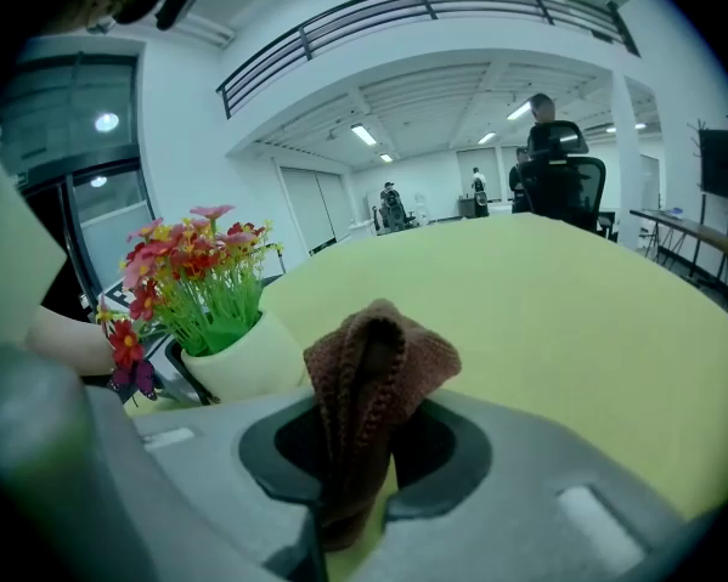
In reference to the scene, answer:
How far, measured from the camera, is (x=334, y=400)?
0.082 m

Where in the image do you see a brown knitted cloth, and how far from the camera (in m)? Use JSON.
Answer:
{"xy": [367, 374], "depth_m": 0.081}

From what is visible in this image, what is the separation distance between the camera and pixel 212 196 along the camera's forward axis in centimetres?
190.5

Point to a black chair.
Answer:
[566,175]

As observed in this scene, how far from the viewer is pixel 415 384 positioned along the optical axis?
81 mm

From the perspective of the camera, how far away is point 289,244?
3.353 meters

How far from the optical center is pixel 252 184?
2.510 m

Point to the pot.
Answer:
(240, 356)

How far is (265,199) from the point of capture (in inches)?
110.17

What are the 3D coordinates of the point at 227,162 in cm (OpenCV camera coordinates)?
(-204.1, -190.7, 204.2)

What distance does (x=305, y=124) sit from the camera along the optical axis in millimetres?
2373

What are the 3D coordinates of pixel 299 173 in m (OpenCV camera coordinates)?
(-1.522, -2.755, 3.751)

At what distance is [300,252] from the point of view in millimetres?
3648
